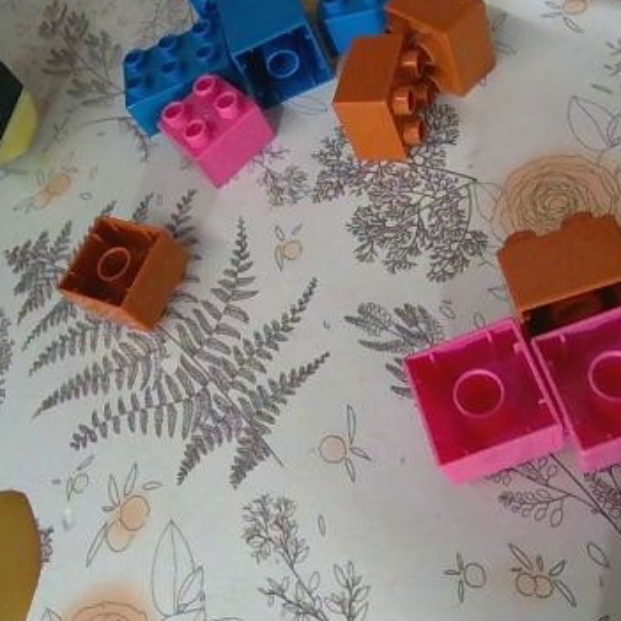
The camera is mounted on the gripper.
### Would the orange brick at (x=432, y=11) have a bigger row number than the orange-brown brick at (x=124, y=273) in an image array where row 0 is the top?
no

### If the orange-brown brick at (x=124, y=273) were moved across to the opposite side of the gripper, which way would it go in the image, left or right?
right

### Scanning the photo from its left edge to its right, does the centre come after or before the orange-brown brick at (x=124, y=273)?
after

